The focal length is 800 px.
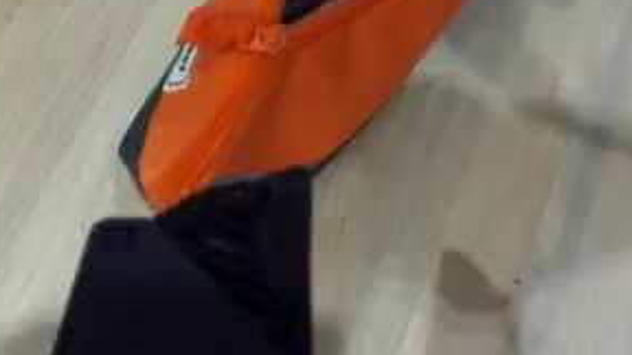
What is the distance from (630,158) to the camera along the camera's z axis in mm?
430

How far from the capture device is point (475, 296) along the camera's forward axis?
395 mm

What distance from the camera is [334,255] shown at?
388 mm

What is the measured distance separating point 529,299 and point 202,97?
0.640 feet

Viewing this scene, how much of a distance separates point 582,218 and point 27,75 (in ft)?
0.946

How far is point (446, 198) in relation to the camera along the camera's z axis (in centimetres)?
40.6

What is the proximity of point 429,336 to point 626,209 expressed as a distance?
5.08 inches

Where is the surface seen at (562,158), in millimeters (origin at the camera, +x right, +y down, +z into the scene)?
(131, -10, 423)

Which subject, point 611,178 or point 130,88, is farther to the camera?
point 611,178

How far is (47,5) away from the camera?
1.299 ft

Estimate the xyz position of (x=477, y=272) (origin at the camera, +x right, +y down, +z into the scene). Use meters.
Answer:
(0.080, 0.047, 0.398)

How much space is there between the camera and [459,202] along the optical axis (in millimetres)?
406

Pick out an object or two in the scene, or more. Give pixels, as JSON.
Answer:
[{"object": "bag", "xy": [321, 12]}]

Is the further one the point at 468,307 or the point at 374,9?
the point at 468,307

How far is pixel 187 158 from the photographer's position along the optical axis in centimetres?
32.2

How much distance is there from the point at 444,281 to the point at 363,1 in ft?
0.490

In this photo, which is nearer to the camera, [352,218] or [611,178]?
[352,218]

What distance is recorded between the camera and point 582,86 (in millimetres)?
436
